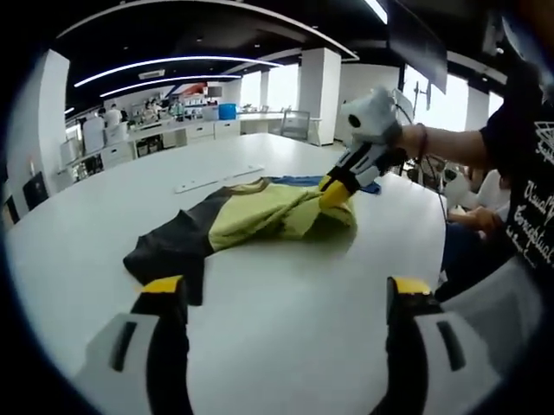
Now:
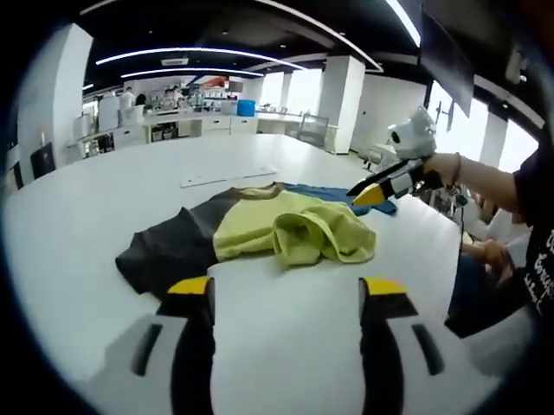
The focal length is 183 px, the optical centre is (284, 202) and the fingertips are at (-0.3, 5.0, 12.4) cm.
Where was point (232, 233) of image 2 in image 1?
[226, 226]
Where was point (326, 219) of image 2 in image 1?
[313, 204]
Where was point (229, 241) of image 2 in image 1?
[224, 233]
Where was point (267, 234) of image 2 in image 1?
[260, 223]
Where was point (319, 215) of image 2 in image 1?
[306, 202]
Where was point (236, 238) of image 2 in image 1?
[231, 229]
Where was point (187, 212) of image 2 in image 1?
[185, 213]
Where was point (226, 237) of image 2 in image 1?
[221, 230]
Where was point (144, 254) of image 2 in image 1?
[148, 253]
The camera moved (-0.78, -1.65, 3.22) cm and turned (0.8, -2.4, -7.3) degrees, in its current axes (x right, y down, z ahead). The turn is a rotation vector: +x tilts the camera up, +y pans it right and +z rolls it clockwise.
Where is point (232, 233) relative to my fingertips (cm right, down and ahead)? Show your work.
Same point in image 1: (226, 226)
Lens distortion: too large to triangulate
Depth by eye ≈ 28.2 cm
Right of the camera ≈ -8.4 cm
Down from the camera ≈ 5.0 cm
Offset = (right, down, depth) − fingertips = (-8.4, 5.0, 28.2) − (-0.3, 5.0, 12.4) = (-8.1, 0.0, 15.8) cm
Is that point where the fingertips would close? no
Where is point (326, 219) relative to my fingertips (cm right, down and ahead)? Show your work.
Same point in image 1: (313, 204)
Lens distortion: too large to triangulate
Depth by eye ≈ 29.9 cm
Right of the camera ≈ 7.0 cm
Down from the camera ≈ 2.7 cm
Offset = (right, down, depth) − fingertips = (7.0, 2.7, 29.9) − (-0.3, 5.0, 12.4) = (7.3, -2.3, 17.5) cm
Is that point where the fingertips would close? no
